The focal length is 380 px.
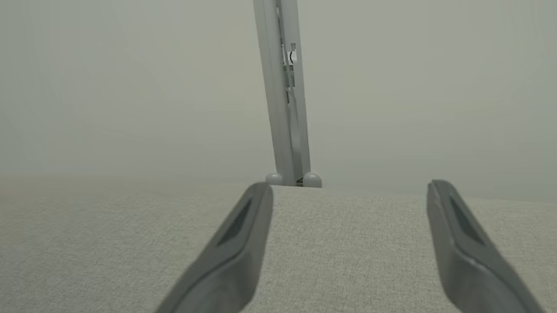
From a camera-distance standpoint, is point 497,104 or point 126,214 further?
point 497,104

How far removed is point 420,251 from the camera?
0.33 m

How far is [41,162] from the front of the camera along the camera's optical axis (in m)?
0.99

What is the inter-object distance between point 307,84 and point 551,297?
52.0cm

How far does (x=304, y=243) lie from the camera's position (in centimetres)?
35.7

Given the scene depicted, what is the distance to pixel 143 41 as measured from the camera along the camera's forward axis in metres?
0.76

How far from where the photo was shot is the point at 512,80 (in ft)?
1.84

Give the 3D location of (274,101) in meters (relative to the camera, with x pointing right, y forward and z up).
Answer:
(-0.008, 0.728, 0.102)

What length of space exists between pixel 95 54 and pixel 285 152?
427 mm

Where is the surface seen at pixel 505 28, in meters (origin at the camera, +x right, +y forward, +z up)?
(0.349, 0.536, 0.198)

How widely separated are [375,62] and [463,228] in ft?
1.93

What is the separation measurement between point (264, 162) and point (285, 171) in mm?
47

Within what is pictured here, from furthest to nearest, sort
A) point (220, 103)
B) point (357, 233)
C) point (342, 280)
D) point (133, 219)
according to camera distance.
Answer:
point (220, 103) → point (133, 219) → point (357, 233) → point (342, 280)

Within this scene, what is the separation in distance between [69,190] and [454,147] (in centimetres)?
58.9

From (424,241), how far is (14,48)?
3.015ft

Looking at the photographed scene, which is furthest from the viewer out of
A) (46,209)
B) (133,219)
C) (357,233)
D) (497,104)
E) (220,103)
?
(220,103)

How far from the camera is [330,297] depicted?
29.0 cm

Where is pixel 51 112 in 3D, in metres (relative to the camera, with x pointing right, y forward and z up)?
(-0.494, 0.916, 0.098)

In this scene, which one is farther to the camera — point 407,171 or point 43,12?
point 43,12

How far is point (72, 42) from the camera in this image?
0.82 metres

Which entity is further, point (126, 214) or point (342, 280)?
point (126, 214)

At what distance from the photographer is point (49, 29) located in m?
0.82

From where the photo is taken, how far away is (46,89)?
2.927 ft
